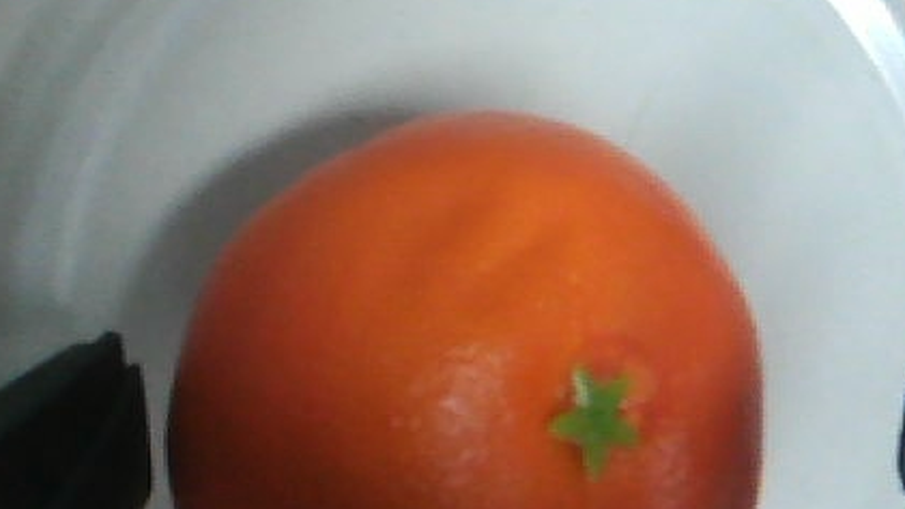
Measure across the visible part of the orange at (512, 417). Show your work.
True span ≈ 6.5 cm
Edges: (170, 417), (757, 417)
Apparent span = 757 − 170 = 587 px
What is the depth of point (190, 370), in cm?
11.6
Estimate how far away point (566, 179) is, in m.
0.115
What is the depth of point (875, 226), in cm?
19.1
